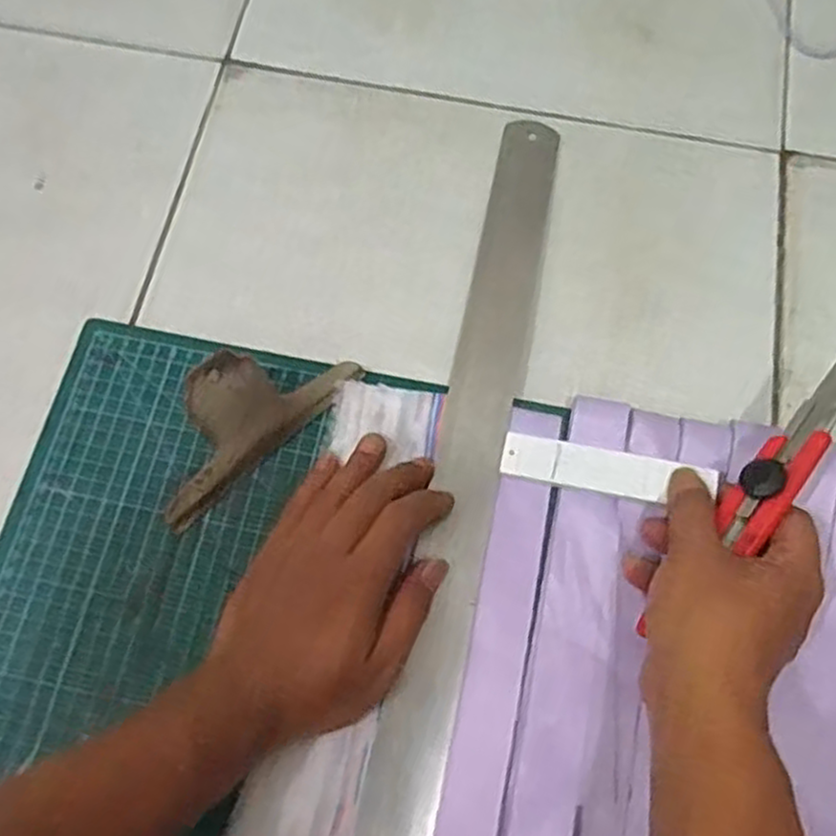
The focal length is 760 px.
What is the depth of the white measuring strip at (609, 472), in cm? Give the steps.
Endpoints: (501, 453), (718, 492)
Real size ≈ 12.2 cm
Apparent size = √((718 - 501)² + (492 - 453)²) = 220 px
Depth = focal length × real size / apparent size = 760 × 12.2 / 220 = 42.1 cm
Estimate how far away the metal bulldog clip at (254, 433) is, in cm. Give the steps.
Endpoints: (167, 526), (356, 362)
Real size ≈ 14.2 cm
Apparent size = √((356 - 167)² + (526 - 362)²) = 250 px
Depth = focal length × real size / apparent size = 760 × 14.2 / 250 = 43.2 cm
